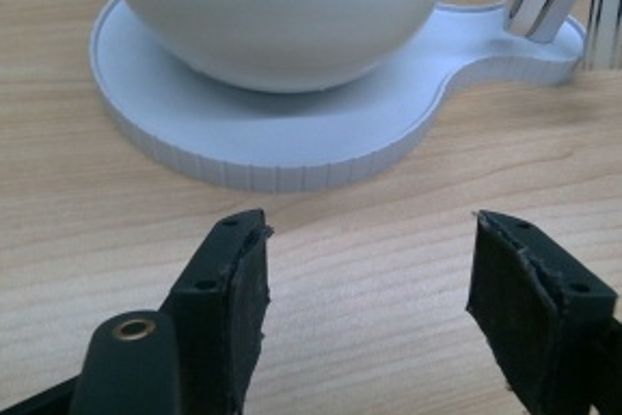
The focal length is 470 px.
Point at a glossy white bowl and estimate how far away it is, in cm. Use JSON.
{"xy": [284, 27], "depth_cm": 14.8}
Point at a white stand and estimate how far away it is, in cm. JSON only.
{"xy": [260, 141], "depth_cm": 19.0}
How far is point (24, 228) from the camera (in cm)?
17.0
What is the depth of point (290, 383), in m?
0.149
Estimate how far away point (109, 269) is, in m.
0.165
